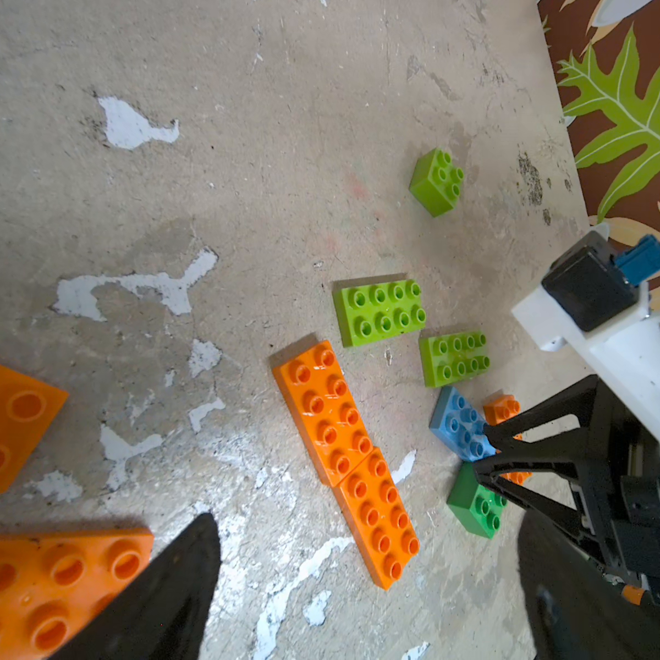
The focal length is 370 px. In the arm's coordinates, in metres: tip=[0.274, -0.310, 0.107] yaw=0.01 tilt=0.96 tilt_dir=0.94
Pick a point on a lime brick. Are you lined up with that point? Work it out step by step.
Lime brick: at (379, 310)
Spot straight below the gripper: (235, 488)
Offset right in the picture ≈ 0.076 m
Offset up in the picture ≈ 0.088 m
Picture right, in the arm's axes = (cos(yaw), sin(yaw)) = (cos(0.01), sin(0.01)) = (1.000, 0.010)
Picture up, in the arm's axes = (-sin(yaw), cos(yaw)) = (-0.010, 1.000)
Move = offset right * picture right + offset up * picture up = 0.076 * (1.000, 0.010) + 0.088 * (-0.010, 1.000) = (0.075, 0.089) m
Goal = tip + move = (0.274, -0.310) + (0.075, 0.089) = (0.349, -0.221) m
Distance to move = sqrt(0.075^2 + 0.089^2) = 0.116 m
Lined up (within 0.02 m)? 0.116 >= 0.02, so no
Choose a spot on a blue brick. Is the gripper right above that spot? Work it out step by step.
Blue brick: at (456, 422)
Spot straight below the gripper: (235, 488)
Offset right in the picture ≈ 0.145 m
Offset up in the picture ≈ 0.026 m
Picture right, in the arm's axes = (cos(yaw), sin(yaw)) = (cos(0.01), sin(0.01)) = (1.000, 0.010)
Picture up, in the arm's axes = (-sin(yaw), cos(yaw)) = (-0.010, 1.000)
Move = offset right * picture right + offset up * picture up = 0.145 * (1.000, 0.010) + 0.026 * (-0.010, 1.000) = (0.145, 0.027) m
Goal = tip + move = (0.274, -0.310) + (0.145, 0.027) = (0.419, -0.283) m
Distance to move = sqrt(0.145^2 + 0.027^2) = 0.147 m
Lined up (within 0.02 m)? 0.147 >= 0.02, so no
